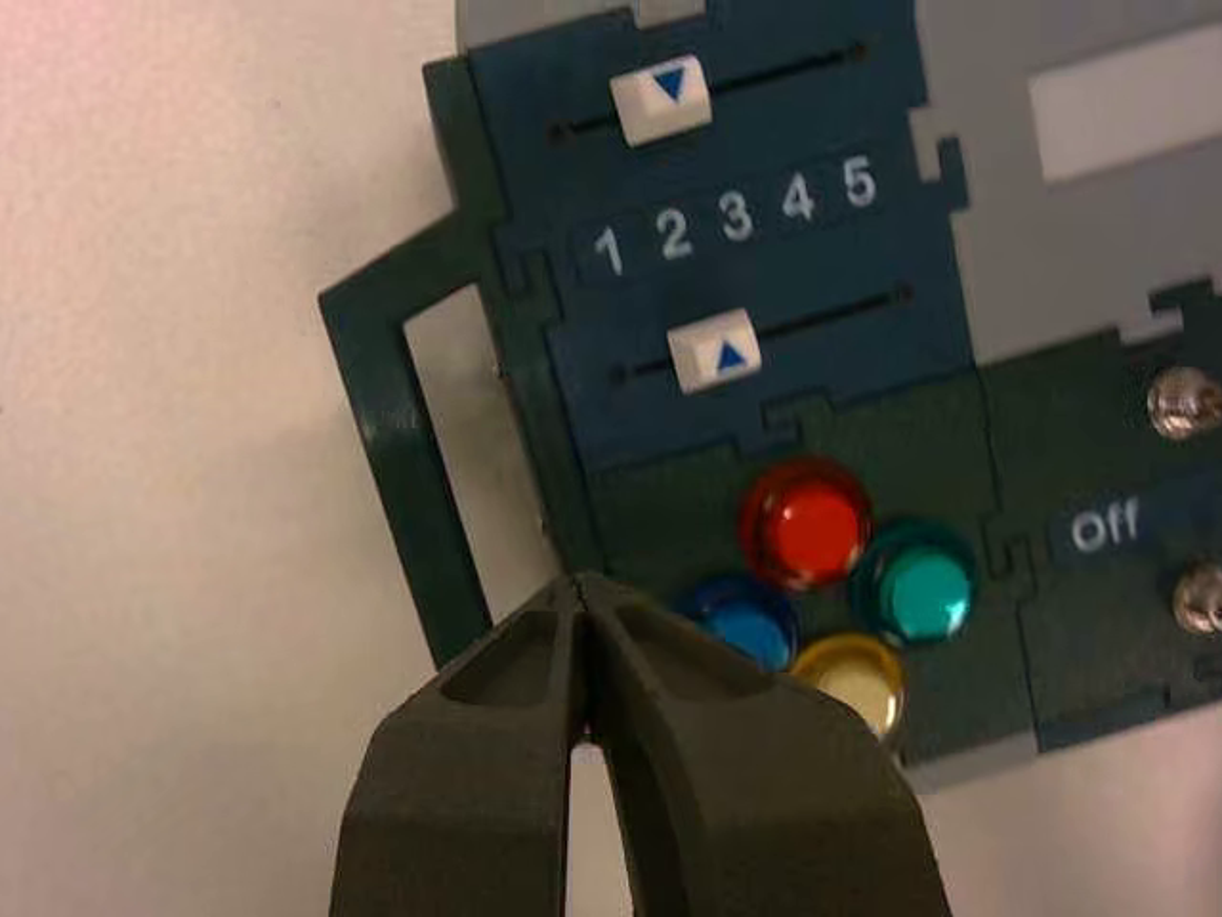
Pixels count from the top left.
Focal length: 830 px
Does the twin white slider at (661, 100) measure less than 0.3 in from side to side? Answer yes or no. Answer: no
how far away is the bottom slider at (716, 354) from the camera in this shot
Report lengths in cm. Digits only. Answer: 17.8
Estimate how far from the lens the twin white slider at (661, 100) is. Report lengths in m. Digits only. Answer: 0.168
